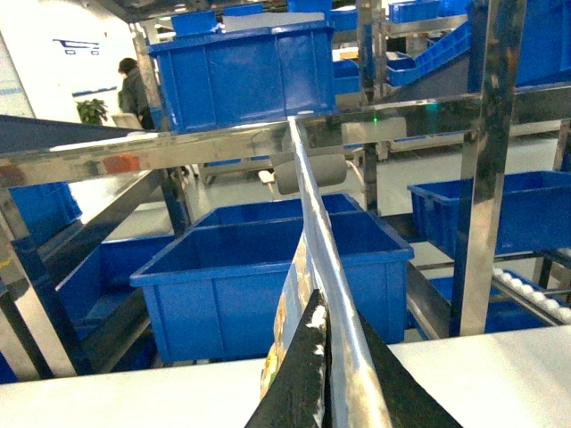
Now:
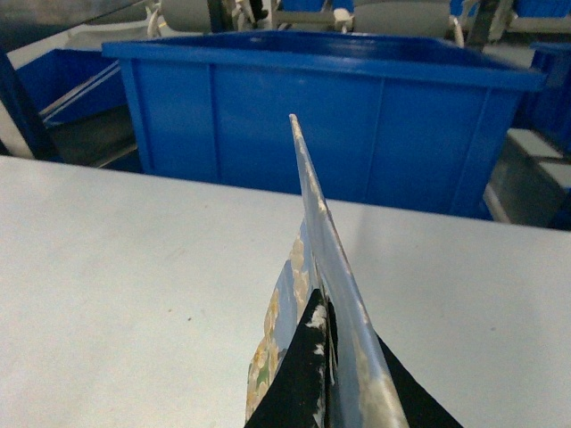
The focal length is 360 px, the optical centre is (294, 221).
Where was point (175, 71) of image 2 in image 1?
[186, 285]
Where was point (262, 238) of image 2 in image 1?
hidden
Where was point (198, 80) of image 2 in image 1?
[203, 287]
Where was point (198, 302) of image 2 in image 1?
out of view
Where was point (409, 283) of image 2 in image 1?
hidden
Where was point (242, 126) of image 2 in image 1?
[237, 310]
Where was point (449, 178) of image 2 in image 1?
[381, 315]
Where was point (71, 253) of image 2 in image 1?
out of view
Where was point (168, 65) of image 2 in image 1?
[180, 282]
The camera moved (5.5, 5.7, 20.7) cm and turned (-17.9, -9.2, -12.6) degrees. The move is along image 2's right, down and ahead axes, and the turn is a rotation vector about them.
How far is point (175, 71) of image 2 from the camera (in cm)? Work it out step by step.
Match in image 1: (186, 285)
Lens distortion: small
Corrected for the turn = (186, 285) rotated by (17.9, 9.2, 12.6) degrees = (248, 154)
Shift in y = 154 - 71 = 83 px
Pixels from centre = 154 - 221 = -67 px
Depth = (focal length * move down - pixels from centre * move ahead) / shift = (360 * 5.7 - (-67) * 20.7) / 83 = (2052 - (-1386.9)) / 83 = 3438.9 / 83 = 41.4 cm
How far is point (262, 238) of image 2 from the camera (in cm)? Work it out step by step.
Match in image 1: hidden, so can't triangulate
Depth ≈ 33.6 cm
